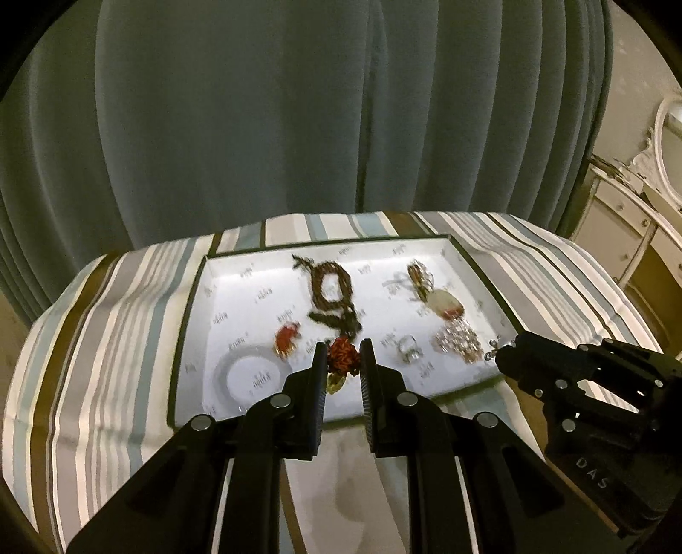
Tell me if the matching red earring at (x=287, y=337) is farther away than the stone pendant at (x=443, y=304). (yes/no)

No.

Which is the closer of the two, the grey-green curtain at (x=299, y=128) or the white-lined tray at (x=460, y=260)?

That's the white-lined tray.

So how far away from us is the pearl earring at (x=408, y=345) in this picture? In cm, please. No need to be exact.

Around 25 centimetres.

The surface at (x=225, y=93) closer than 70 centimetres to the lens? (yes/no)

Yes.

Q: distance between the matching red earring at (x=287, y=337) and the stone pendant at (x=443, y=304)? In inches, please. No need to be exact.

Estimated: 7 inches.

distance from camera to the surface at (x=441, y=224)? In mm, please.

Roughly 463 millimetres.

